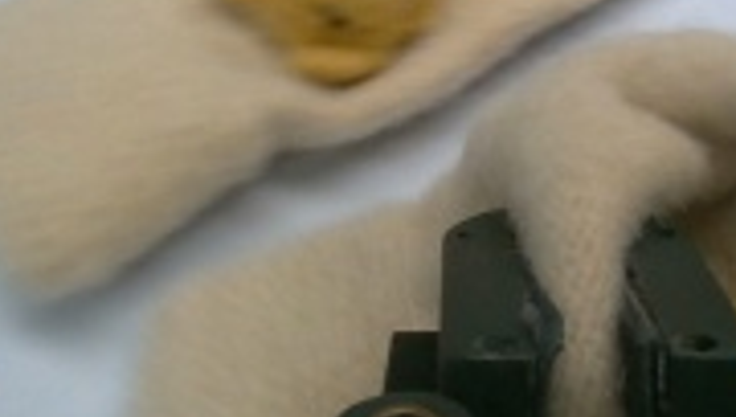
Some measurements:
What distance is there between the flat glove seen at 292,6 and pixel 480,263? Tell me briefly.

Around 9.2 centimeters.

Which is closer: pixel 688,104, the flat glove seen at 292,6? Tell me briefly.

Pixel 688,104, it seems.

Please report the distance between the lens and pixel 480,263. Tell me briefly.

Close to 9.8 centimeters.

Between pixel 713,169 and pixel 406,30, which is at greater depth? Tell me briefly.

I think pixel 406,30.

